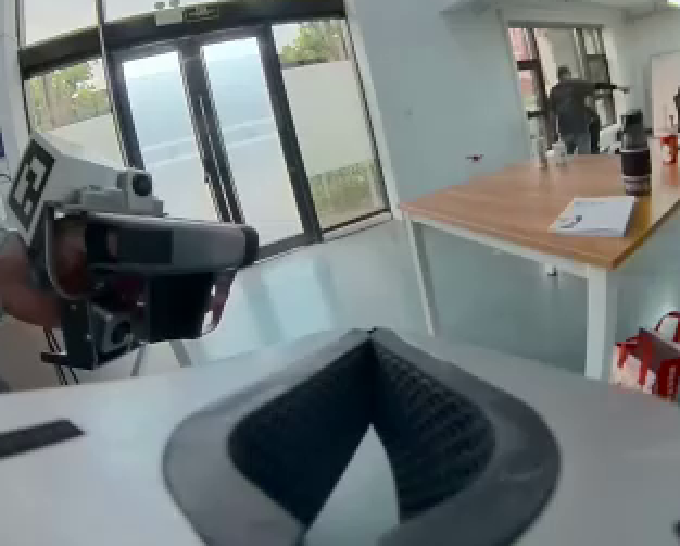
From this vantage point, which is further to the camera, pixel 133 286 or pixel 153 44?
pixel 153 44

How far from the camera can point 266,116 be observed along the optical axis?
313.7 cm

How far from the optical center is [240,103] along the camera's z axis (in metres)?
3.008

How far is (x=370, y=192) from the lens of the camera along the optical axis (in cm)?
383.8

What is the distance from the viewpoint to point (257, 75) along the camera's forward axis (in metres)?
2.958

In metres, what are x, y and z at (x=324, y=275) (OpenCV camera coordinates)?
(-0.140, 0.023, 3.073)

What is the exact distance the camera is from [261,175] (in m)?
3.332

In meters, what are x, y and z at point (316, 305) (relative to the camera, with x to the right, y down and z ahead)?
(-0.186, 0.256, 2.637)

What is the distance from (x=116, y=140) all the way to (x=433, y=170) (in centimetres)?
345.4

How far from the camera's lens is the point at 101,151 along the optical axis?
2729 millimetres

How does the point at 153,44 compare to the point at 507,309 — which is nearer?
the point at 507,309

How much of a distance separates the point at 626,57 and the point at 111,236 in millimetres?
8240

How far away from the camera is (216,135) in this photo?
3.041 metres

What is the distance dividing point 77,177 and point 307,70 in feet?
11.822

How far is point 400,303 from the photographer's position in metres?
2.371

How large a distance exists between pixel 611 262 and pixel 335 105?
11.113ft

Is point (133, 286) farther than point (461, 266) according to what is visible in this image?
No

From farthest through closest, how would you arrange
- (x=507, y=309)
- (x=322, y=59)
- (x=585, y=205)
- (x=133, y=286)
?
(x=322, y=59)
(x=507, y=309)
(x=585, y=205)
(x=133, y=286)

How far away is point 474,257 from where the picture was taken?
258.0 cm

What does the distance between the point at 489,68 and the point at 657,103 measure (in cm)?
412.0

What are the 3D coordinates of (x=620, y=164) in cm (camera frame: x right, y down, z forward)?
(119.3, -38.3, 105.6)

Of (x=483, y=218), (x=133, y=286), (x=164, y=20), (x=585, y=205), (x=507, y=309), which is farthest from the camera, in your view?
(x=164, y=20)

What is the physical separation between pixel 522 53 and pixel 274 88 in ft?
12.841
